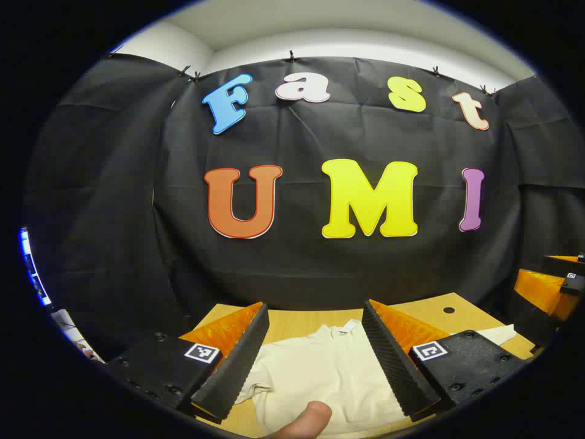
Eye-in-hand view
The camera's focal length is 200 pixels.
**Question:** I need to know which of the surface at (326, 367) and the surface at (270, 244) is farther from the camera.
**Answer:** surface at (270, 244)

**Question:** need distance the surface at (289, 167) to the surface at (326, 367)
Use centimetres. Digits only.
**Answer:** 69.4

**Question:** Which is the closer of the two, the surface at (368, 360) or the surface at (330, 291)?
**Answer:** surface at (368, 360)

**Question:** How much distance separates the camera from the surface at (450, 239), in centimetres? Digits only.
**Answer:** 55.8

